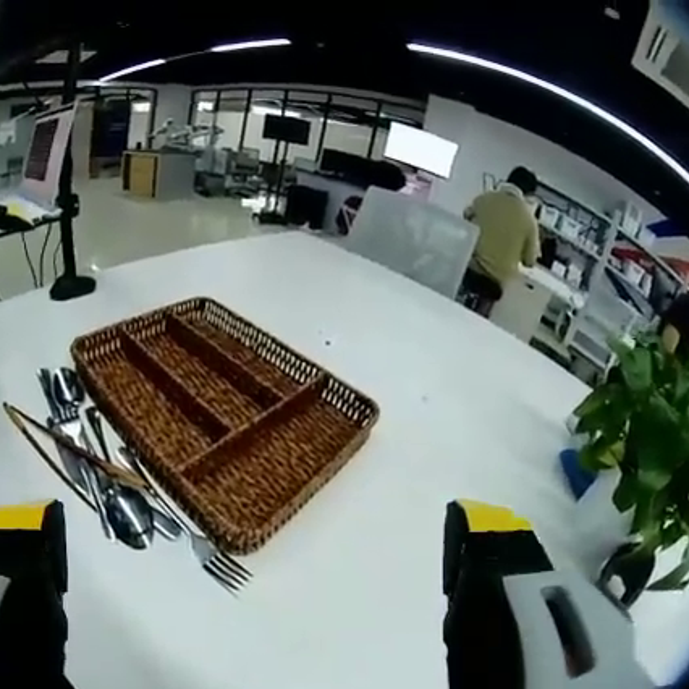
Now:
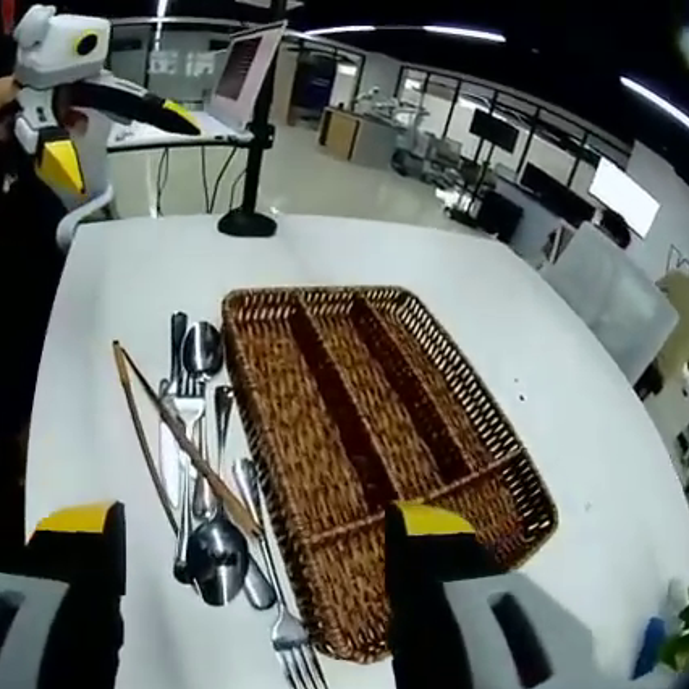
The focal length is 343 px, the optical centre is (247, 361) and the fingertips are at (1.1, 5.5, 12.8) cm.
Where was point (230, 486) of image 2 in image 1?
[117, 466]
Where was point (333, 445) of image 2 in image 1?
[179, 418]
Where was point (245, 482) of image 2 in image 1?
[126, 462]
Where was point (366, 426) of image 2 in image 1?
[197, 399]
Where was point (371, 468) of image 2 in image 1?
[209, 423]
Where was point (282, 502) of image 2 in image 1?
[152, 457]
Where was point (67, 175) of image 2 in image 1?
out of view
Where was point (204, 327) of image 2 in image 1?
[63, 371]
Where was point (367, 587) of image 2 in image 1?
[242, 498]
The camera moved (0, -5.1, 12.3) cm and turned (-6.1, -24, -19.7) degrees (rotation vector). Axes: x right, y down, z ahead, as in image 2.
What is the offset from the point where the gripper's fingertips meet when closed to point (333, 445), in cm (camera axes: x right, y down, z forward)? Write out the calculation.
Match in image 1: (179, 418)
Lens distortion: small
With the camera's turn undone = (179, 418) rotated by (6.1, 24, 19.7) degrees = (313, 380)
Parallax in y = 380 - 445 = -65 px
Pixels from centre = 380 - 361 = 19 px
Depth = (focal length · move down - pixels from centre · move ahead) / parallax = (343 · (-5.1) - 19 · 12.3) / (-65) = (-1749.3 - 233.7) / (-65) = -1983 / (-65) = 30.5 cm
Right of the camera ≈ 8.0 cm
Down from the camera ≈ 7.8 cm
From the fingertips = (right, down, depth) - fingertips = (8.0, 7.8, 30.5) - (1.1, 5.5, 12.8) = (6.9, 2.3, 17.7) cm
Would the fingertips close on that exact spot? no
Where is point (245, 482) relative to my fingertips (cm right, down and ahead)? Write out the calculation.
Match in image 1: (126, 462)
Lens distortion: small
With the camera's turn undone = (126, 462) rotated by (6.1, 24, 19.7) degrees = (254, 399)
Parallax in y = 399 - 482 = -83 px
Pixels from centre = 399 - 361 = 38 px
Depth = (focal length · move down - pixels from centre · move ahead) / parallax = (343 · (-5.1) - 38 · 12.3) / (-83) = (-1749.3 - 467.4) / (-83) = -2216.7 / (-83) = 26.7 cm
Right of the camera ≈ -0.2 cm
Down from the camera ≈ 9.9 cm
From the fingertips = (right, down, depth) - fingertips = (-0.2, 9.9, 26.7) - (1.1, 5.5, 12.8) = (-1.3, 4.4, 13.9) cm
Would the fingertips close on that exact spot? no
